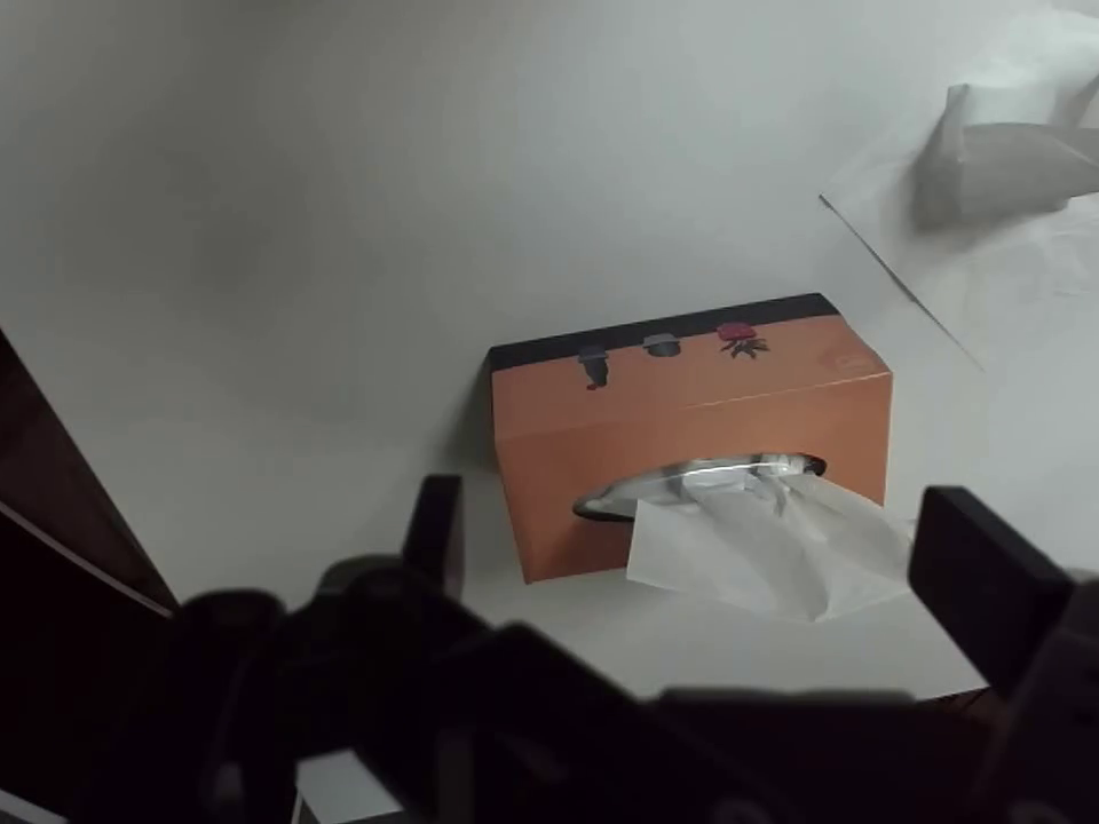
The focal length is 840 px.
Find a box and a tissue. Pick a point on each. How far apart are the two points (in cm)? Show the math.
Box: at (752, 379), depth ≈ 49.8 cm
Tissue: at (777, 545), depth ≈ 45.0 cm
Gap across the image ≈ 9.1 cm
Depth gap = 49.8 - 45.0 = 4.8 cm
Total distance = sqrt(gap across the image^2 + depth gap^2) = sqrt(9.1^2 + 4.8^2) = 10.3 cm
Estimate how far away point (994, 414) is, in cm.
65.3
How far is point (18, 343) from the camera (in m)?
0.57
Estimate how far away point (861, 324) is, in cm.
60.5
